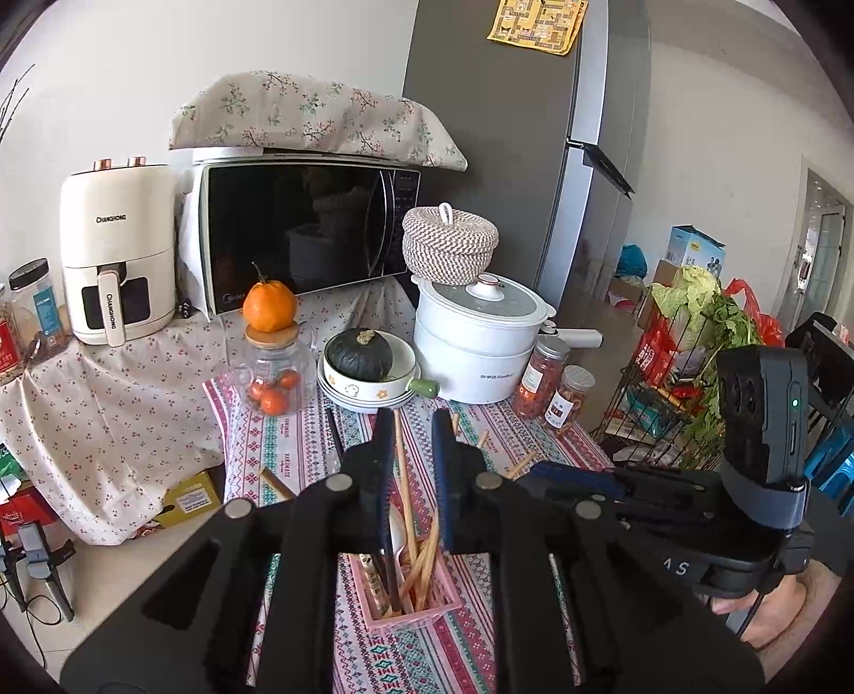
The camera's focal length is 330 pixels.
- Which item is narrower across in real life, the woven basket seen at (449, 246) or the white cooking pot seen at (475, 333)?
1: the white cooking pot
2: the woven basket
- 2
- Which direction on screen, down or up, brings the jar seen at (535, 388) to the woven basket seen at (449, 246)?
1: down
2: up
- 2
- Given the location of the woven basket seen at (449, 246), what camera-frame translation (left/right, up/down, forward/back) would bring the white cooking pot seen at (475, 333) to it?
1: right: 3.7 cm, down: 13.3 cm, forward: 1.0 cm
2: left: 3.7 cm, up: 13.3 cm, forward: 1.0 cm
3: left: 3.7 cm, down: 13.3 cm, forward: 1.0 cm
4: right: 3.7 cm, up: 13.3 cm, forward: 1.0 cm
- 2
